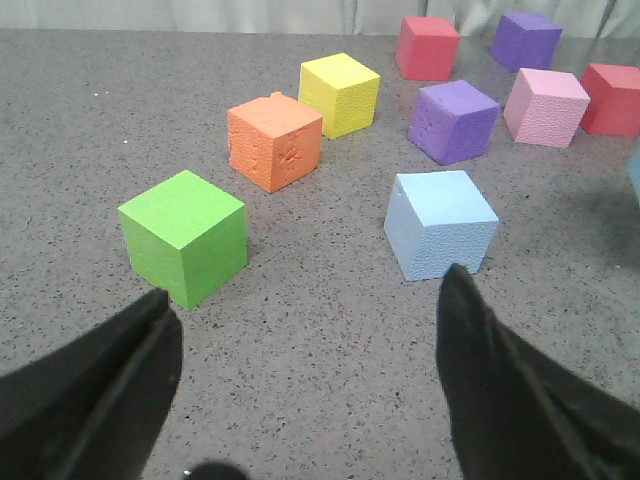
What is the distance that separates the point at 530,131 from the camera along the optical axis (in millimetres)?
542

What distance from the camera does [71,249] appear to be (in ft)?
1.24

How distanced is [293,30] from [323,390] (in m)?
0.58

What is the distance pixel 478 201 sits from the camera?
37.0 centimetres

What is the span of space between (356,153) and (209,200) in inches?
8.29

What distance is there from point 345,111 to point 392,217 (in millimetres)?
159

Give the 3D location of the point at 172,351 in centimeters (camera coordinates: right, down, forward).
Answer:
(-3.1, 2.8, 10.4)

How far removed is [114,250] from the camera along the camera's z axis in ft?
1.25

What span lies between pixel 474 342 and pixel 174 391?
0.210ft

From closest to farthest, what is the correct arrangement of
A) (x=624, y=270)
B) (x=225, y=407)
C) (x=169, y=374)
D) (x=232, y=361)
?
1. (x=169, y=374)
2. (x=225, y=407)
3. (x=232, y=361)
4. (x=624, y=270)

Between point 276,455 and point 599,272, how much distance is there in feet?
0.98

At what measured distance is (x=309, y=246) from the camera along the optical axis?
1.321 feet

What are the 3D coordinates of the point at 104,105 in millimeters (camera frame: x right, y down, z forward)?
(-235, -122, 537)

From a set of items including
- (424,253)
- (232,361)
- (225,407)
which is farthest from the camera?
(424,253)

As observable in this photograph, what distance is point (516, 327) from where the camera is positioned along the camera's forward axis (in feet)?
1.18

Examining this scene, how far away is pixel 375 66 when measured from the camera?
0.67m

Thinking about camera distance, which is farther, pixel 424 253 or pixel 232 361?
pixel 424 253

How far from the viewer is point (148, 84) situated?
22.81 inches

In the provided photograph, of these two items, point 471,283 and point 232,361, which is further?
point 232,361

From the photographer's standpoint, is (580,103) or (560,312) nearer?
(560,312)

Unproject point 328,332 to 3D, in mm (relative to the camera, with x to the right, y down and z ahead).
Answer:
(5, 80, 341)

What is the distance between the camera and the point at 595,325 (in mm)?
366

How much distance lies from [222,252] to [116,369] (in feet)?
0.87
